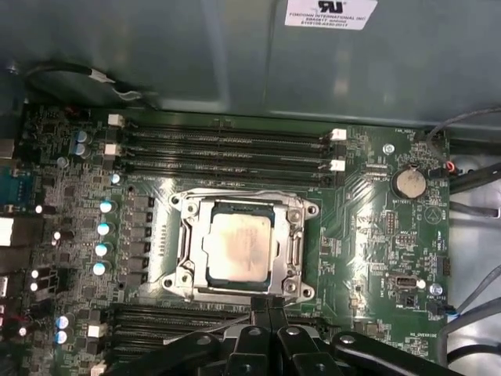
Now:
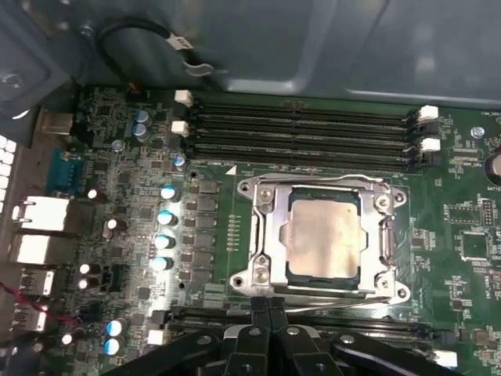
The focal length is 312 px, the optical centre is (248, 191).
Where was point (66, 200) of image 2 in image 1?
[12, 219]
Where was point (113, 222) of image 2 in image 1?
[58, 234]
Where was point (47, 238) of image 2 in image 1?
out of view
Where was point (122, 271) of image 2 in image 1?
[70, 274]
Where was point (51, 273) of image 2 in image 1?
[5, 279]
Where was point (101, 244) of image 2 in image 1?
[51, 251]
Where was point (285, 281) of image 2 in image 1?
[205, 283]
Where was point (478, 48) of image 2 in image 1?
[368, 87]
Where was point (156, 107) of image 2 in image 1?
[97, 126]
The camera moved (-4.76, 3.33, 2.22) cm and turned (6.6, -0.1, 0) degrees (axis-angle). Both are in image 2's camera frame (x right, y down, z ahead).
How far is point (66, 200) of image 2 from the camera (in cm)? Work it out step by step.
Same point in image 1: (12, 219)
Lens distortion: small
Without the rotation = (12, 219) rotated by (-6.6, 0.1, 0) degrees = (9, 256)
Shift in x = 9 − 66 = -57 px
Pixels from centre = 9 − 248 = -239 px
Depth = (focal length × move right − pixels from centre × move ahead) / shift = (312 × (-4.76) − (-239) × 2.22) / (-57) = (-1485.12 − (-530.58)) / (-57) = -954.54 / (-57) = 16.7 cm
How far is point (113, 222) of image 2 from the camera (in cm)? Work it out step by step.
Same point in image 1: (58, 234)
Lens distortion: small
Without the rotation = (58, 234) rotated by (-6.6, 0.1, 0) degrees = (54, 271)
Shift in x = 54 − 113 = -59 px
Pixels from centre = 54 − 248 = -194 px
Depth = (focal length × move right − pixels from centre × move ahead) / shift = (312 × (-4.76) − (-194) × 2.22) / (-59) = (-1485.12 − (-430.68)) / (-59) = -1054.44 / (-59) = 17.9 cm
